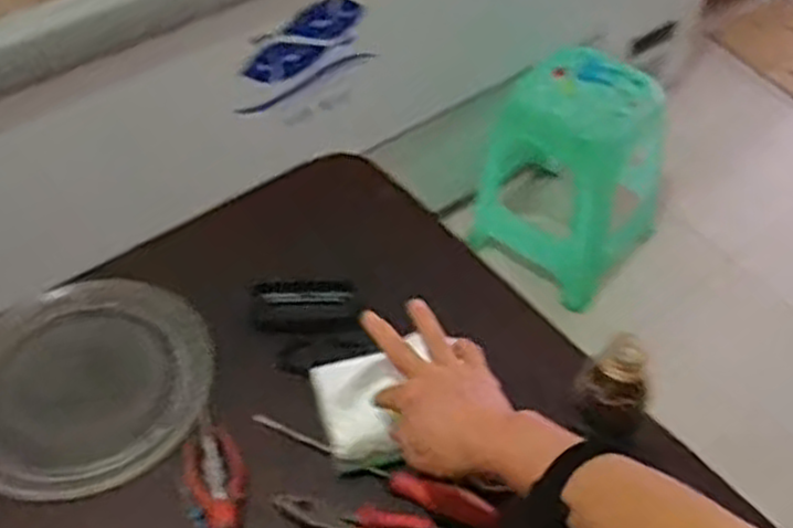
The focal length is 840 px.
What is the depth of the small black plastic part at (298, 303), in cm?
87.9
